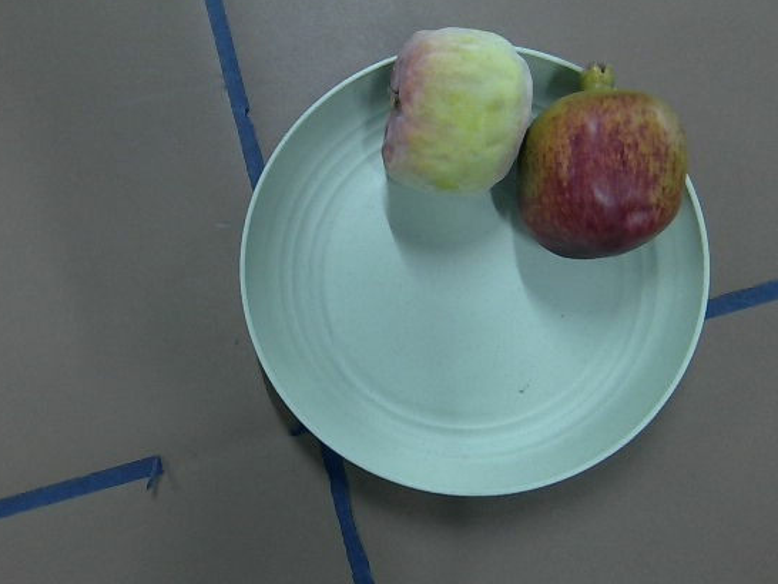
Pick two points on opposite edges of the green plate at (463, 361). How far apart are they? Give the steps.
Actual size ≈ 22.4 cm
Opposite edges: (248, 211), (675, 385)
Apparent size = √((675 - 248)² + (385 - 211)²) = 461 px
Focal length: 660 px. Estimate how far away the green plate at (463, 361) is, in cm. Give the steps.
Depth = focal length × actual size / apparent size = 660 × 22.4 / 461 = 32.1 cm
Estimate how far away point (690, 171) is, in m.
0.351
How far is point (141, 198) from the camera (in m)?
0.373
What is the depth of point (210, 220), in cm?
36.8
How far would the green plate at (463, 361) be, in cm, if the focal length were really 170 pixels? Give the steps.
Depth = focal length × actual size / apparent size = 170 × 22.4 / 461 = 8.3 cm
